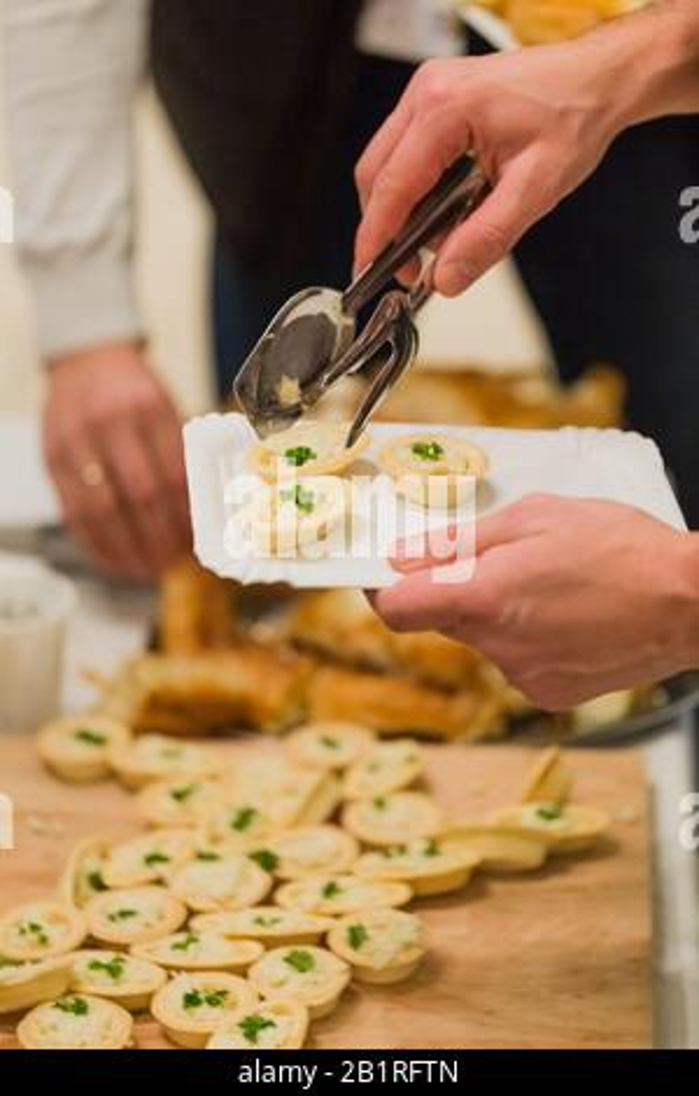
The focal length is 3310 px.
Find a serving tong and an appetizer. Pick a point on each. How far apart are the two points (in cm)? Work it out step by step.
Serving tong: pixel (334, 320), depth: about 119.7 cm
Appetizer: pixel (266, 926), depth: about 138.0 cm
Offset in the image plane: about 24.2 cm
Depth offset = 138.0 - 119.7 = 18.3 cm
Total distance = sqrt(offset in the image plane^2 + depth offset^2) = sqrt(24.2^2 + 18.3^2) = 30.3 cm
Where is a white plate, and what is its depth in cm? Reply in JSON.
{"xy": [371, 542], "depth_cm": 119.8}
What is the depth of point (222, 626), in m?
1.694
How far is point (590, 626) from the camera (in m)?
1.217
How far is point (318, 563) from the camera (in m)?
1.195
